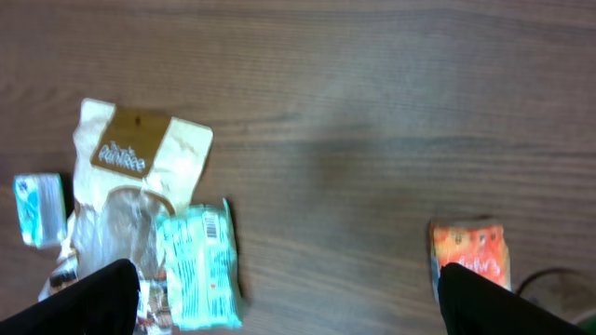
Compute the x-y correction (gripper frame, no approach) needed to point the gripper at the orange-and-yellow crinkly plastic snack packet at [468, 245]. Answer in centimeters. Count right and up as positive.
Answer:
14, -8
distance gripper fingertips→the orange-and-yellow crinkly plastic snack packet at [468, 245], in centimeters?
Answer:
20
